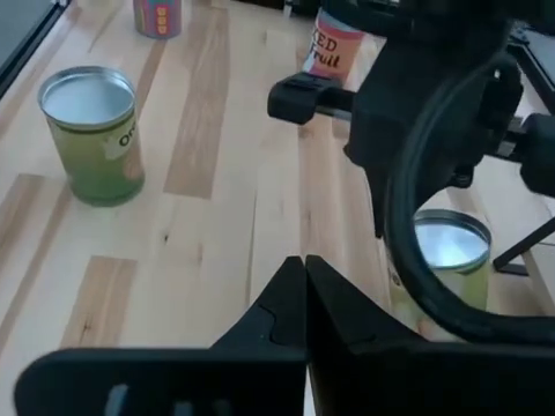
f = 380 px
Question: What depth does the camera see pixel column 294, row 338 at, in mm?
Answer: Looks like 61mm.

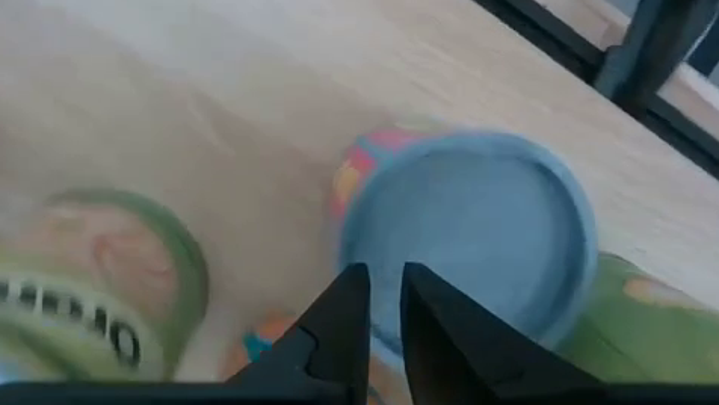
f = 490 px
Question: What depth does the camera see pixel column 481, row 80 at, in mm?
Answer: Looks like 158mm.

